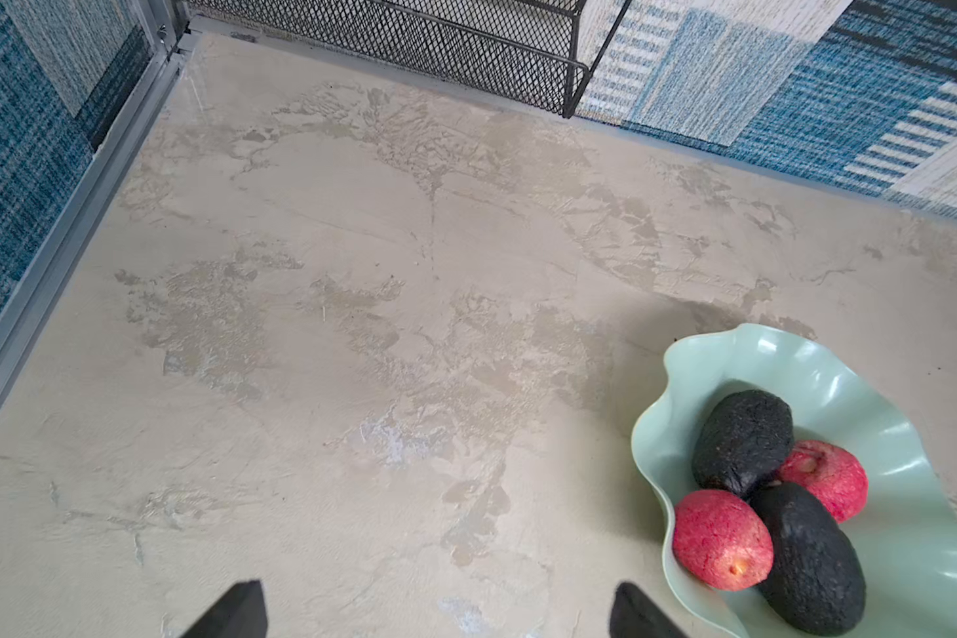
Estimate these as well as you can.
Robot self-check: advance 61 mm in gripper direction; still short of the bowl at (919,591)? Yes
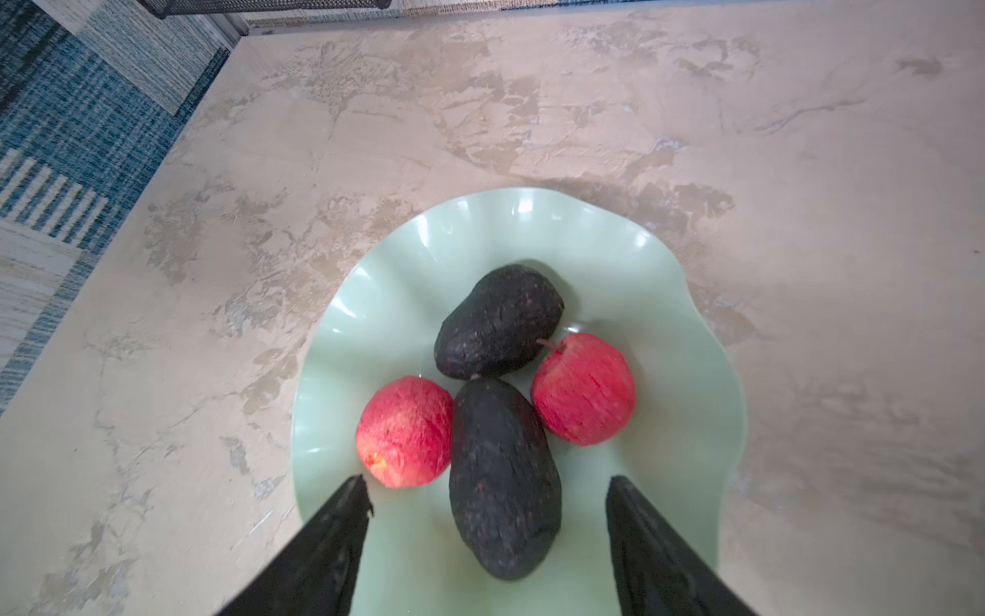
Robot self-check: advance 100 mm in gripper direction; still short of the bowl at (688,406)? No
